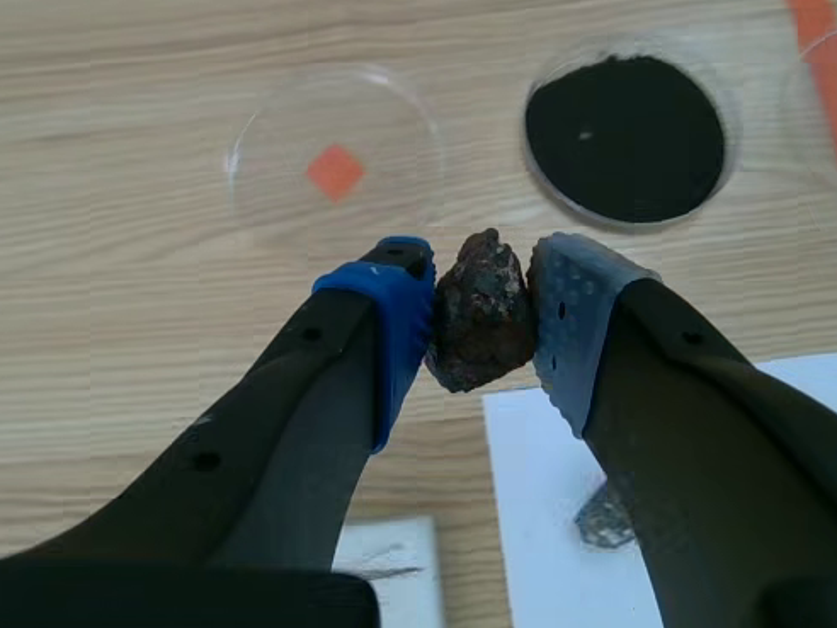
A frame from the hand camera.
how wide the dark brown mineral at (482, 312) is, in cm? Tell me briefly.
To fit around the dark brown mineral at (482, 312), the fingers should spread 2.0 cm.

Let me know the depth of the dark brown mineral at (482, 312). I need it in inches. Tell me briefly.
Looking through the camera, the dark brown mineral at (482, 312) is about 5.0 in away.

